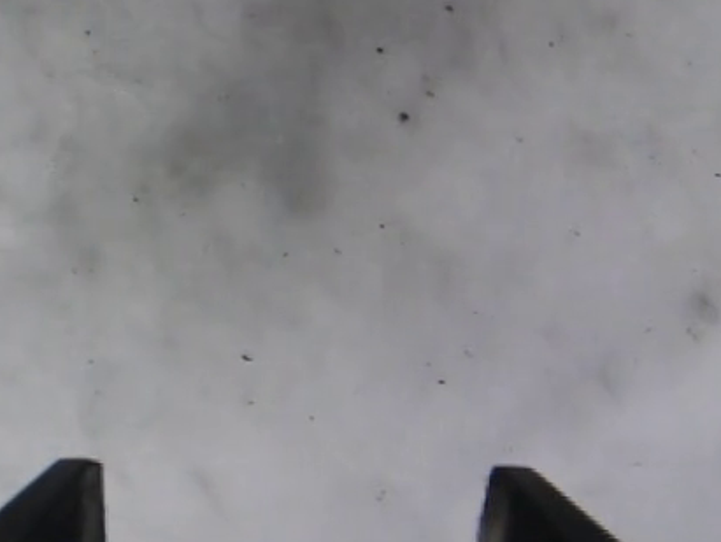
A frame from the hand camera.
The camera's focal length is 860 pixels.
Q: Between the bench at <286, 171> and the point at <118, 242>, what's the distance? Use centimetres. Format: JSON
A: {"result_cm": 3.9}
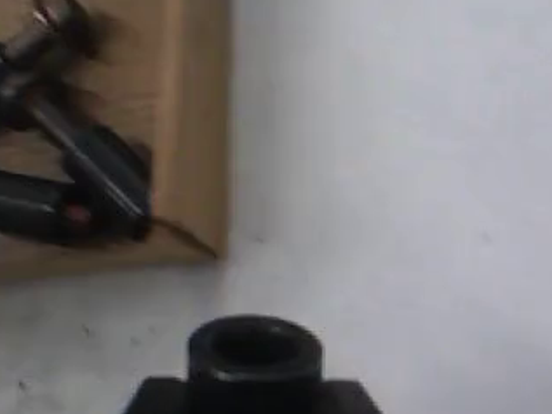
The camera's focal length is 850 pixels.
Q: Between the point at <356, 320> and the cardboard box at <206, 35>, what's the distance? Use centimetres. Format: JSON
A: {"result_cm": 8.7}
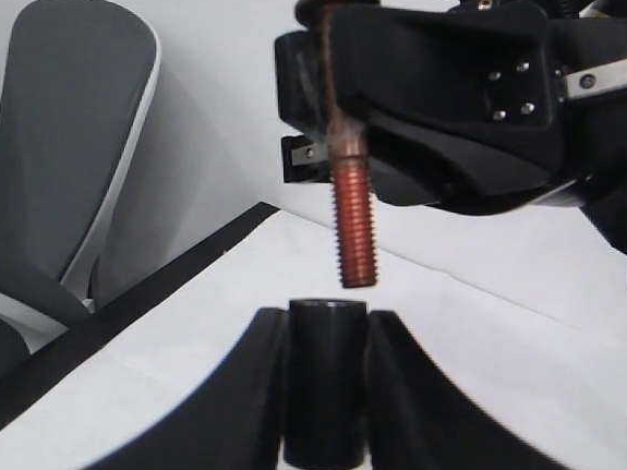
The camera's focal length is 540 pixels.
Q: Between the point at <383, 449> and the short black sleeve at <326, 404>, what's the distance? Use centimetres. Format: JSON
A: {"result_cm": 1.3}
